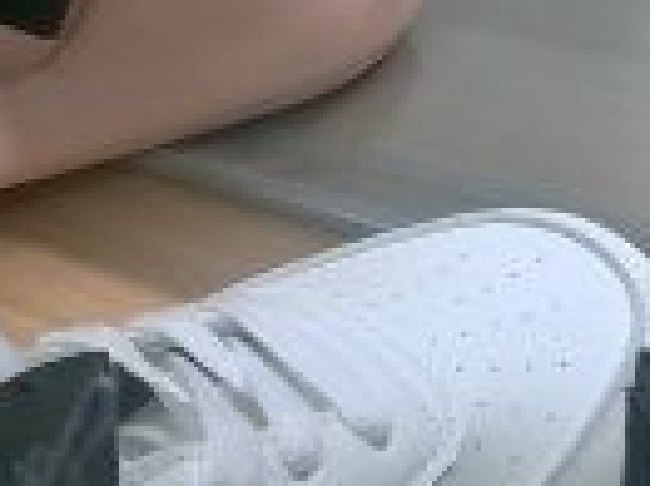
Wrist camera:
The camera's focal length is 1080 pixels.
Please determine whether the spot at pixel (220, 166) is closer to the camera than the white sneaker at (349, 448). No.
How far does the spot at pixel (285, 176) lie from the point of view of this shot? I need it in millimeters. 338mm.
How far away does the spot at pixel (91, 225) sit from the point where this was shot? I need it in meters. 0.327m.
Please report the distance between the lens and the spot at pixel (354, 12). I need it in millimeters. 372mm.
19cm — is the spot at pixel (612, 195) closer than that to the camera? No.
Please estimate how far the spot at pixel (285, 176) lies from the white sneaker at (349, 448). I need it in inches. 7.4in.
